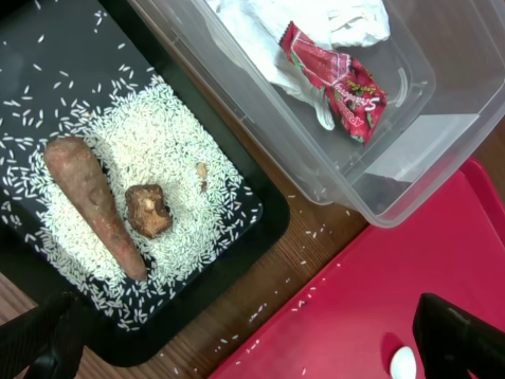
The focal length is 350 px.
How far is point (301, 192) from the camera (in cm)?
32.6
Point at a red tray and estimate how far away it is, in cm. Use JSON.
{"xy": [453, 255], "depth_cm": 39.3}
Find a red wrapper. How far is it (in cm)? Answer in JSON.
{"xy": [336, 73], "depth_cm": 29.8}
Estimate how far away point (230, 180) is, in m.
0.308
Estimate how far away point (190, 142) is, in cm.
29.3
